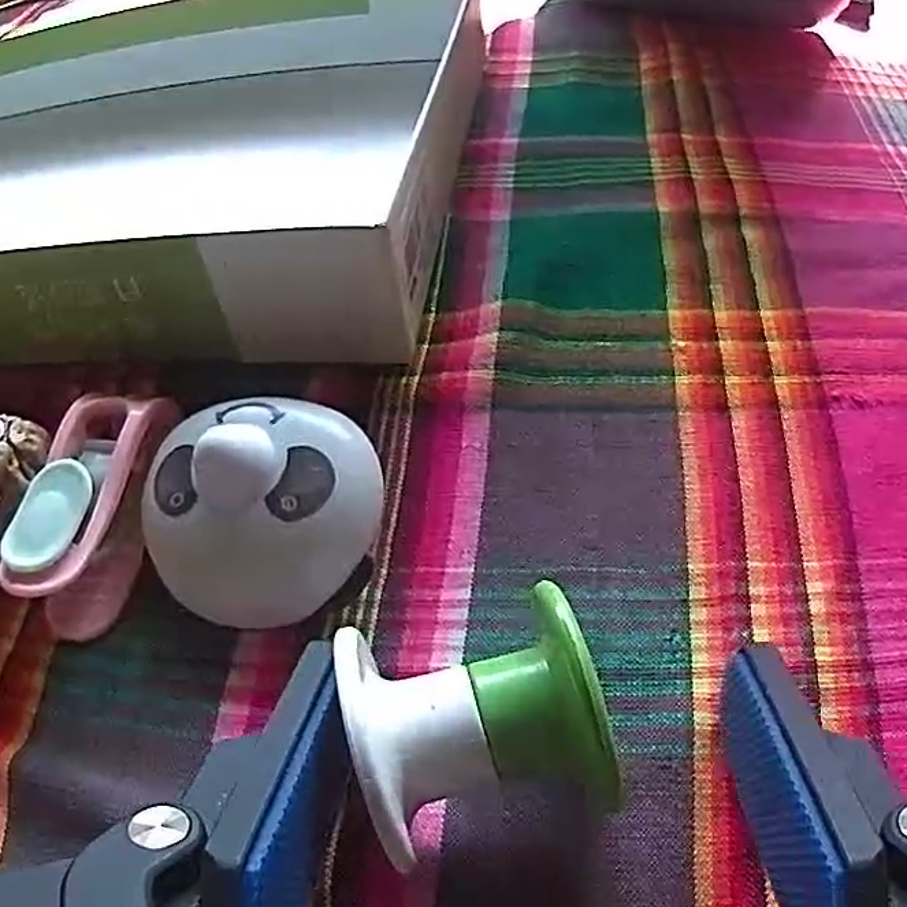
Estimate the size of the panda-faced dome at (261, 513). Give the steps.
Actual span ≈ 3.8 cm
Edges: (252, 629), (271, 400)
Span in the image = √((271 − 252)² + (629 − 400)²) = 230 px
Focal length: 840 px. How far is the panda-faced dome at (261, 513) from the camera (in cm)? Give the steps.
Distance from the camera = focal length × actual span ÷ span in the image = 840 × 3.8 ÷ 230 = 13.9 cm
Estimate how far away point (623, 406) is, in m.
0.16
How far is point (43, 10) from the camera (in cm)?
38.0
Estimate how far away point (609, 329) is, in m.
0.18
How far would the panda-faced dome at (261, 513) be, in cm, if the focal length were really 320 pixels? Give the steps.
Distance from the camera = focal length × actual span ÷ span in the image = 320 × 3.8 ÷ 230 = 5.3 cm
